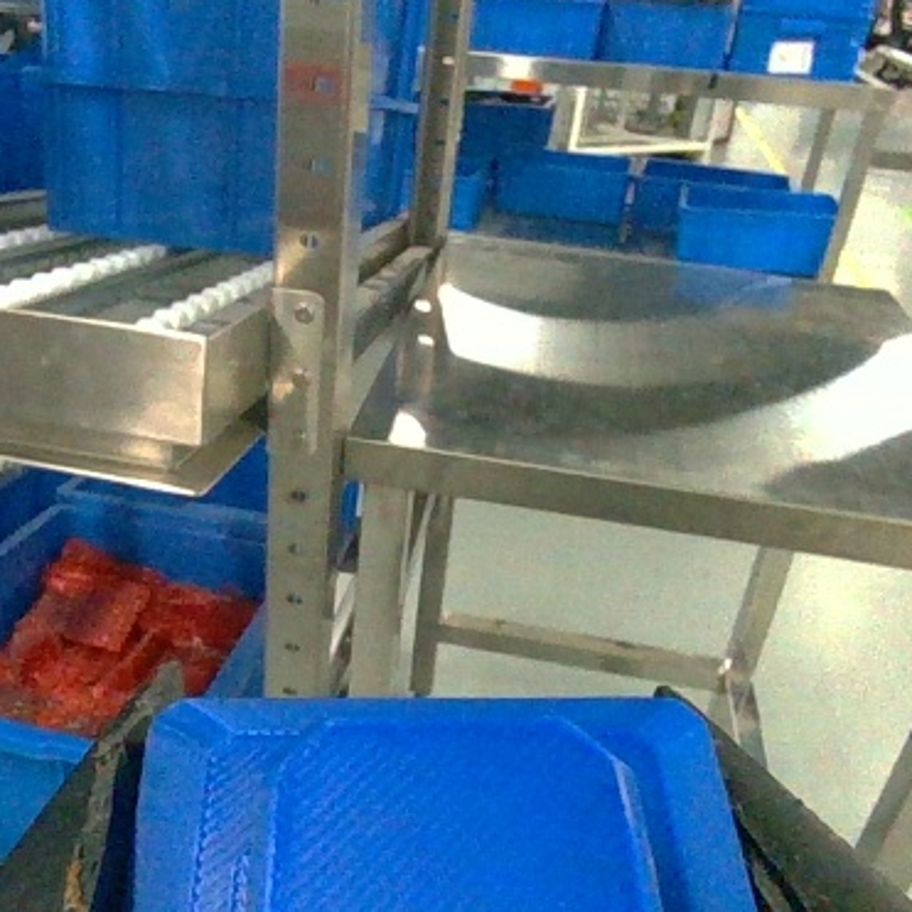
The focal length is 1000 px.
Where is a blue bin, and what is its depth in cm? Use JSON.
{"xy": [384, 883], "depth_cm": 6.8}
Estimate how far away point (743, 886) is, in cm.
7.0
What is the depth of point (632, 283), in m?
1.190
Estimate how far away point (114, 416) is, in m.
0.610
